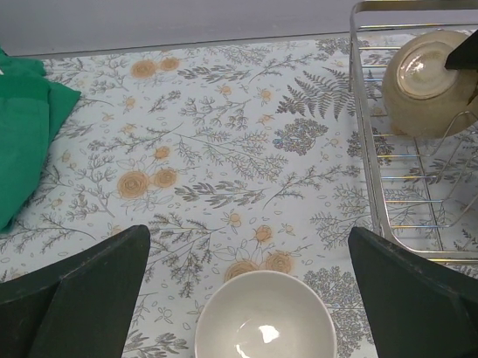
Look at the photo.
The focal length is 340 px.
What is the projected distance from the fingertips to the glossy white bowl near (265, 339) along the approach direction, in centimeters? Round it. Roughly 2 centimeters.
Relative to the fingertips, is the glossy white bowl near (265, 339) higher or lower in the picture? Lower.
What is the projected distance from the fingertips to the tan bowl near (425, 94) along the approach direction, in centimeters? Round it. Roughly 22 centimeters.
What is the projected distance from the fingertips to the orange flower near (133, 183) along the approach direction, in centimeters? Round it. Roughly 20 centimeters.
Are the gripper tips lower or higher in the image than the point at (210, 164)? Lower.
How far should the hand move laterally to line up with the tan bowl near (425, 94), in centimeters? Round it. Right: 18 centimeters.
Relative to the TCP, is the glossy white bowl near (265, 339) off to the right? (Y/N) Y.
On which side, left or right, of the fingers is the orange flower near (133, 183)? Left.
